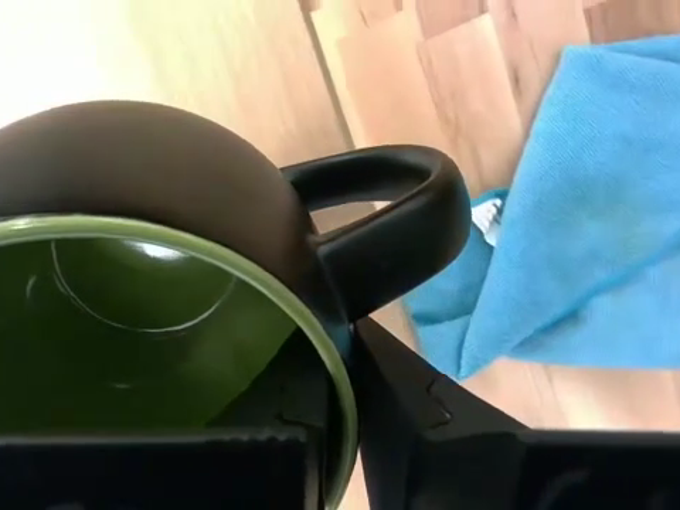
[request] Distance of pixel (619, 271) from camera < 10 centimeters? (yes/no)
[reply] No
[request] Distance of the handle near (408, 235) from camera < 7.1 centimeters? (yes/no)
[reply] No
[request] How far is pixel (173, 132) from where the picture was taken? No need to be exact.
[reply] Approx. 9 centimeters
[request] What is the depth value of pixel (673, 115)? No need to be exact.
[reply] Approx. 25 centimeters
[request] In the actual world, pixel (173, 132) is how far from the handle near (408, 235)? No need to be exact.
[reply] Approx. 5 centimeters
[request] Give me the depth of pixel (75, 415). No need to be exact.
[reply] Approx. 12 centimeters
